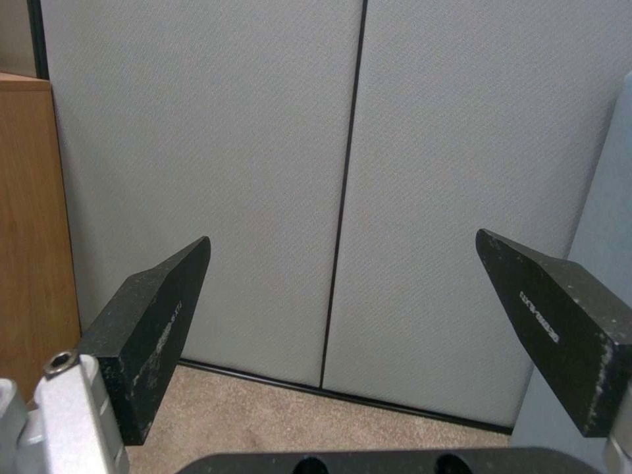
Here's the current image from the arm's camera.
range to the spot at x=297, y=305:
58.1 cm
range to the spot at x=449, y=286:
53.1 cm
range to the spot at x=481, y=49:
42.7 cm
